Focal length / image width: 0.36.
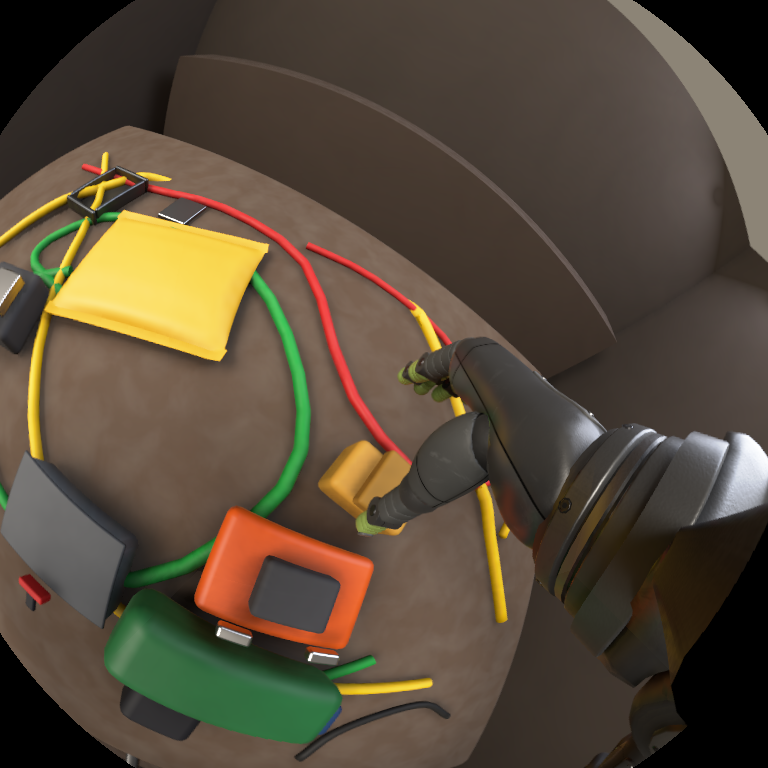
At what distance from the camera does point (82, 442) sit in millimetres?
147

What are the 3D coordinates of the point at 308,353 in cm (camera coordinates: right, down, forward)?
(-9.1, -3.7, 32.1)

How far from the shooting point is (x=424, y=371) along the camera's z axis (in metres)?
0.18

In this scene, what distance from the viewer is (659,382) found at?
3.441 ft

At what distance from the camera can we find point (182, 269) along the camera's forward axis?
9.35 inches

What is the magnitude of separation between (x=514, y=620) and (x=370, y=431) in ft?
1.38

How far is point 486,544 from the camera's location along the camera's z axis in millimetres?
340

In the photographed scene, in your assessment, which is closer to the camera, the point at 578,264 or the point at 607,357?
the point at 578,264

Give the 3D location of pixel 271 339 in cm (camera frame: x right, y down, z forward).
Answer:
(-13.2, -5.2, 30.2)

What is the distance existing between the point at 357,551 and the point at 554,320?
1542 mm

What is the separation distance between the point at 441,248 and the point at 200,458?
133.4 centimetres

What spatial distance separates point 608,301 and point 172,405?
6.957 feet

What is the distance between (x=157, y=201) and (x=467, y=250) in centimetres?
125.5

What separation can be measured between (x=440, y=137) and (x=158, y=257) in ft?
4.77

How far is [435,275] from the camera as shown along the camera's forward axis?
136.4 cm

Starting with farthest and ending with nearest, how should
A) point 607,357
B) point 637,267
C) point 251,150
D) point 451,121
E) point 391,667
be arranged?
1. point 607,357
2. point 637,267
3. point 251,150
4. point 451,121
5. point 391,667

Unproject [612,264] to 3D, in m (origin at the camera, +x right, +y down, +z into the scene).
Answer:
(1.387, -0.725, 1.157)

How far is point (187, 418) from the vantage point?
0.727 ft

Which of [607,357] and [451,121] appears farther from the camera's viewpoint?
[607,357]

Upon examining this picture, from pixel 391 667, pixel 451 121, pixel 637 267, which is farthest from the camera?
pixel 637 267

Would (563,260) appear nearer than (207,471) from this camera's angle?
No

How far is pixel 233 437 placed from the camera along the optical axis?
24.1 centimetres

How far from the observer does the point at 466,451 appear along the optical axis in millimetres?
93
